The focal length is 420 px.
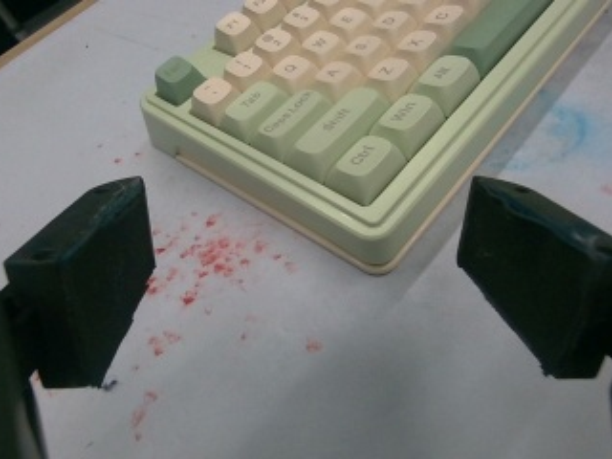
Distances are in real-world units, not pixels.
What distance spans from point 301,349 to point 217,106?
0.101m

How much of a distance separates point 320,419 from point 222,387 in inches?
1.31

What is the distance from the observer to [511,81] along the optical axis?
152 mm

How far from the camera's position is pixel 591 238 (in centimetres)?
7.5

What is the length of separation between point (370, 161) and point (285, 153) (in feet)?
0.109

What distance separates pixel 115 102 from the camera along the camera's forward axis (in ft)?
0.848

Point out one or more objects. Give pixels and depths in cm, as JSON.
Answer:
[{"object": "keyboard", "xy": [329, 123], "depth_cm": 14.8}]

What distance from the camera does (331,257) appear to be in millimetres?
150

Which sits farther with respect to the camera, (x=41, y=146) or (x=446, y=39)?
(x=41, y=146)

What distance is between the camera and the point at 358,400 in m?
0.120

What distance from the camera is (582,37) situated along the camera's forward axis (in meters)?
0.185

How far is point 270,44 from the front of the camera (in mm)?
181

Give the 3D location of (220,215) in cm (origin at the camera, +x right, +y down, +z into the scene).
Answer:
(-3.7, -0.6, 17.7)

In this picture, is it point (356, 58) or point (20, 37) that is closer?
point (356, 58)

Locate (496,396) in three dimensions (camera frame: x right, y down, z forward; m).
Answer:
(0.051, 0.045, 0.113)

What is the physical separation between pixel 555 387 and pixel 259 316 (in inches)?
3.48

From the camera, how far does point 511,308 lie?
89 millimetres

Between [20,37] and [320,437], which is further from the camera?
[20,37]
